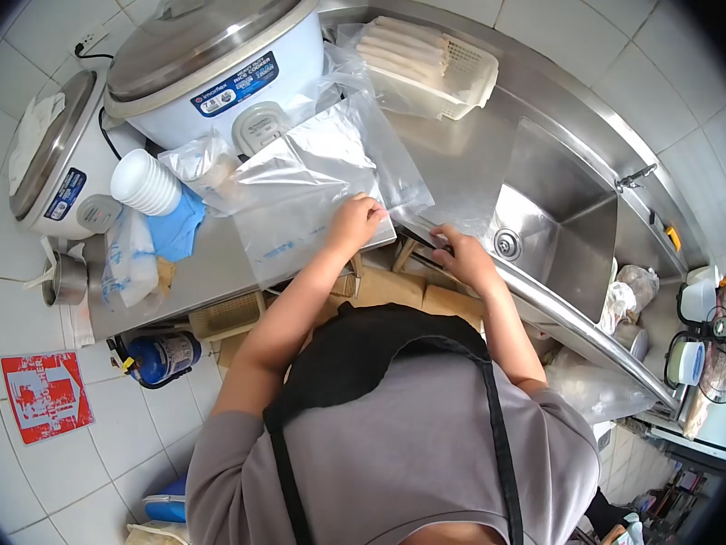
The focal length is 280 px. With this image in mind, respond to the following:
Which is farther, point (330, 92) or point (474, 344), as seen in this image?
point (330, 92)

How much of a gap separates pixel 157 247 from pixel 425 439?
24.10 inches

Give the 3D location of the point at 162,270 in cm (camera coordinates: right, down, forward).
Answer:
(-41.6, -0.6, 47.0)

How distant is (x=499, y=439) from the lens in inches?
6.99

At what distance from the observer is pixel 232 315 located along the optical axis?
1.083m

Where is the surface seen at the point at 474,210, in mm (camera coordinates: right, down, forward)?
(235, -130, 545)

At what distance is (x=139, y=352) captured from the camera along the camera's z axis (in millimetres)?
607

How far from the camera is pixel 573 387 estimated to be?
0.895 m

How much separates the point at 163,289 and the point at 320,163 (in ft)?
1.349

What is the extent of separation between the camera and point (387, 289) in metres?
1.318

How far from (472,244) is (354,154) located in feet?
0.859

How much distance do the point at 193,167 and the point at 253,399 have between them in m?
0.346

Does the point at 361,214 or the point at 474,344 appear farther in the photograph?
the point at 361,214

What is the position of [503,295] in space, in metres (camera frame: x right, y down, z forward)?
(0.207, 0.032, 0.372)

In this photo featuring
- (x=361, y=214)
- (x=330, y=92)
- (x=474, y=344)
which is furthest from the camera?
(x=330, y=92)

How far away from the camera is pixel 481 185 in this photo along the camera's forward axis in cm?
55.1

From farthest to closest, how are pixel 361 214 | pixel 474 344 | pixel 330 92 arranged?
1. pixel 330 92
2. pixel 361 214
3. pixel 474 344

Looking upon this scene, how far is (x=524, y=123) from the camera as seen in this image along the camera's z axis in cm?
61.5

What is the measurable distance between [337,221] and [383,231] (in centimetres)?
9.4

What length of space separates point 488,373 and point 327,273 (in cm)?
25.6

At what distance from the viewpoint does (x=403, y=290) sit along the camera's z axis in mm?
1335

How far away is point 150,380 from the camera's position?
1.974 feet
